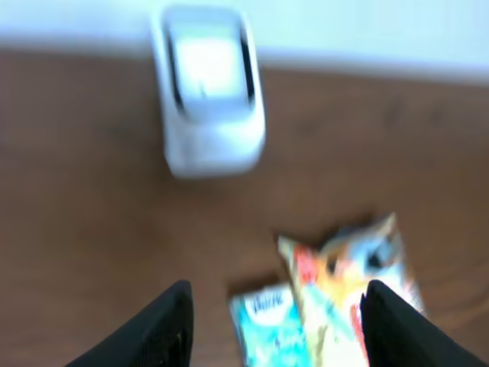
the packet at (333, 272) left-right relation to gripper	Right
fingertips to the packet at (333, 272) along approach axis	146 millimeters
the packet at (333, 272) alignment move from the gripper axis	48 millimeters to the right; 118 millimeters down
